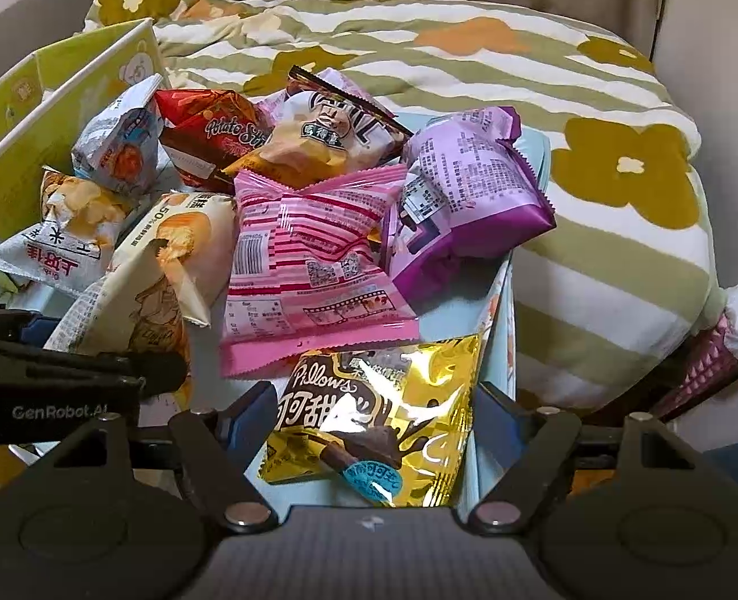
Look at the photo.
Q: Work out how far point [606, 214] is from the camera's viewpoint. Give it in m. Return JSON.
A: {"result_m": 0.515}
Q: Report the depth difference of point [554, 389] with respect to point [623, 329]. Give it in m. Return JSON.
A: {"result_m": 0.079}
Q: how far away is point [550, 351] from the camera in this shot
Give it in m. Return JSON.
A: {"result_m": 0.543}
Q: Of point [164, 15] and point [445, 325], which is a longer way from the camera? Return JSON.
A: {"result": "point [164, 15]"}
